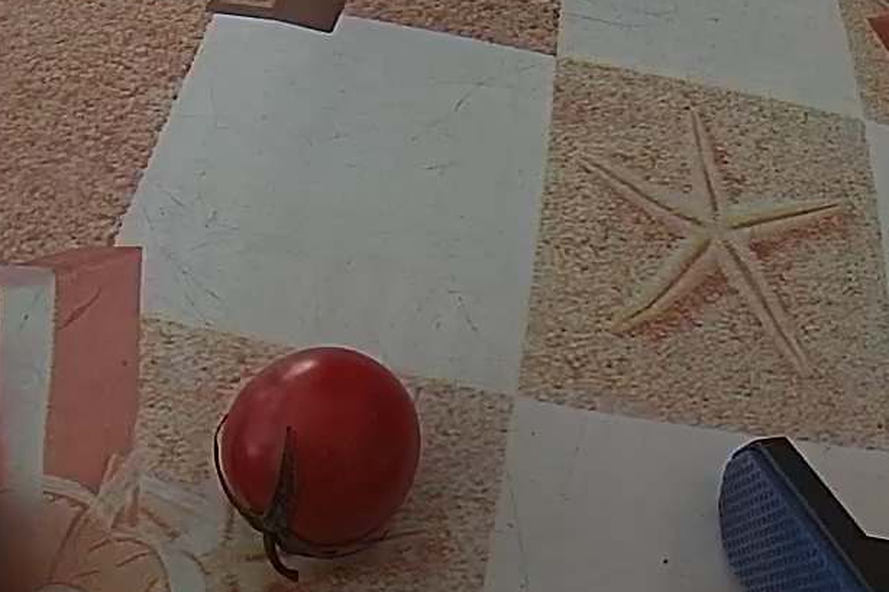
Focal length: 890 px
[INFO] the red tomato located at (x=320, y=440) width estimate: 24 millimeters
